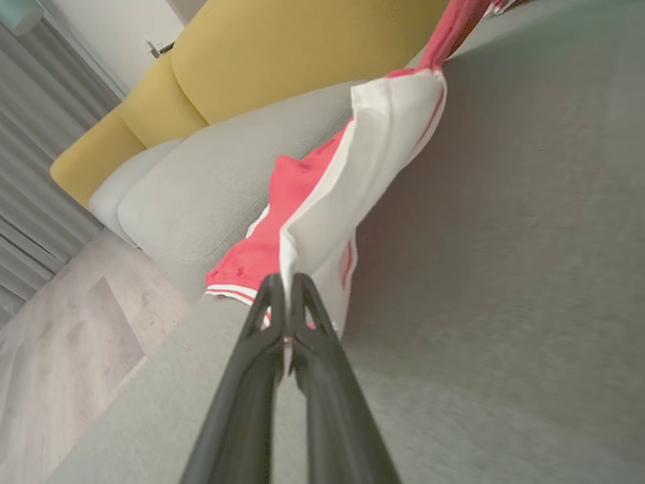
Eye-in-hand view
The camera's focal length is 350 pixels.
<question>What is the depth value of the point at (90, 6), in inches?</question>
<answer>Approx. 80.0in.</answer>
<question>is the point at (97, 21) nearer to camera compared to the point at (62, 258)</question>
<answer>Yep.</answer>
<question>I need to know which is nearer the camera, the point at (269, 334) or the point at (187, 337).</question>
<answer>The point at (269, 334).</answer>
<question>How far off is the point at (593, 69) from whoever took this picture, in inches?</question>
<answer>Approx. 11.2in.</answer>
